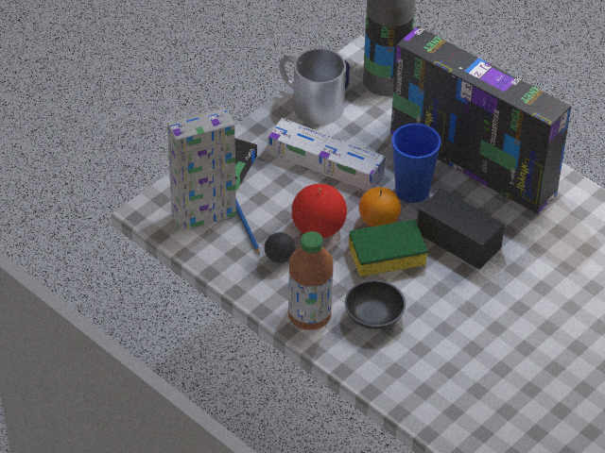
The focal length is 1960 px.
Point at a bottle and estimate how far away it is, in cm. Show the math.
Pixel: (310, 283)
Opposite edges: (289, 279), (332, 281)
Apparent span = √((332 − 289)² + (281 − 279)²) = 43 px
Actual span ≈ 6.0 cm
Depth = focal length × actual span ÷ apparent span = 1960 × 6.0 ÷ 43 = 273.5 cm
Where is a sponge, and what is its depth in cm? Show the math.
Pixel: (388, 247)
Opposite edges: (352, 254), (423, 241)
Apparent span = √((423 − 352)² + (254 − 241)²) = 72 px
Actual span ≈ 10.7 cm
Depth = focal length × actual span ÷ apparent span = 1960 × 10.7 ÷ 72 = 291.3 cm
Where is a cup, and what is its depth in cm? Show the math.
Pixel: (414, 160)
Opposite edges: (416, 124), (416, 202)
Apparent span = 202 − 124 = 78 px
Actual span ≈ 12.2 cm
Depth = focal length × actual span ÷ apparent span = 1960 × 12.2 ÷ 78 = 306.6 cm
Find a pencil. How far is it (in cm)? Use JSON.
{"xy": [247, 227], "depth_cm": 296.7}
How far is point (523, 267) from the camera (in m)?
2.931
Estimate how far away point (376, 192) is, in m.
2.951
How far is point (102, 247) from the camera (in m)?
3.863
